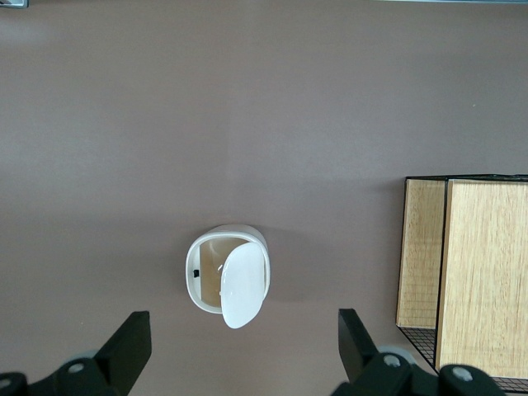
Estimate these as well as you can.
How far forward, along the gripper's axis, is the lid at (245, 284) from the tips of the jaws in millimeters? 327 mm from the fingertips.
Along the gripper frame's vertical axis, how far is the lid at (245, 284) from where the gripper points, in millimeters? The gripper should go 123 mm down.
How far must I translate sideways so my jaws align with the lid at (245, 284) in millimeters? My estimate is 27 mm left.
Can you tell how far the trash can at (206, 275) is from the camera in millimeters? 509 mm from the camera.
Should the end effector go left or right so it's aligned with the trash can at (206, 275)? Looks like left.
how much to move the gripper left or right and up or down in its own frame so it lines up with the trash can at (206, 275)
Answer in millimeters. Move 90 mm left and 115 mm down.
